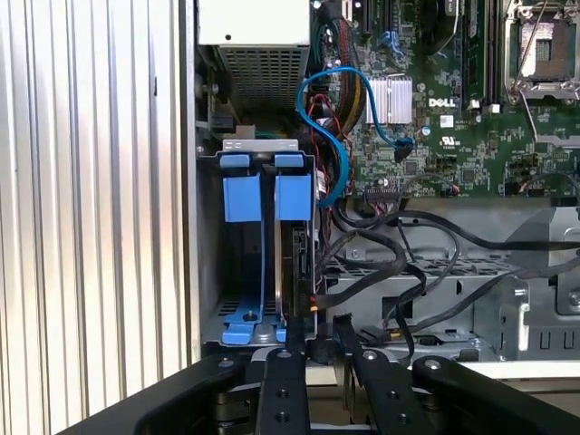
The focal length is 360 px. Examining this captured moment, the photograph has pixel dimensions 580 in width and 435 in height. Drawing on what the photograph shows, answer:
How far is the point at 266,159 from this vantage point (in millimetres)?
215

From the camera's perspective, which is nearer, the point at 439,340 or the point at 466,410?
the point at 466,410

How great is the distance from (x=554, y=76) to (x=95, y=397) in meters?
0.559

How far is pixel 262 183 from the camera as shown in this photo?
0.718 feet

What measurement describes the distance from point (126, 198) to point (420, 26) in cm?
32.5

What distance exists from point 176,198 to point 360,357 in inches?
11.29

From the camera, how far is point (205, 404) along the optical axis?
9.7 cm

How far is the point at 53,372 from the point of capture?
357 millimetres

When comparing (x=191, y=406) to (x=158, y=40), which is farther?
(x=158, y=40)

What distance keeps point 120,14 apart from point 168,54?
0.197 feet

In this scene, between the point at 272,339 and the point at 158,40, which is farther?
the point at 158,40

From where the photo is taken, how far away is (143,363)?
362 mm

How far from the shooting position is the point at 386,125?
345 millimetres

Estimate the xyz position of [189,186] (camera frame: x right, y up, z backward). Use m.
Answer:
(-0.055, 0.020, -0.199)

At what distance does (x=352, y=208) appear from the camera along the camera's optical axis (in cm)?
35.5

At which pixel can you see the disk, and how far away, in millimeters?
[299, 265], 218 millimeters

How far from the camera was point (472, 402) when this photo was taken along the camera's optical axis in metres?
0.090

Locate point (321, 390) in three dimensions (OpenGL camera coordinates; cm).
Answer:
(1.8, -9.6, -20.3)
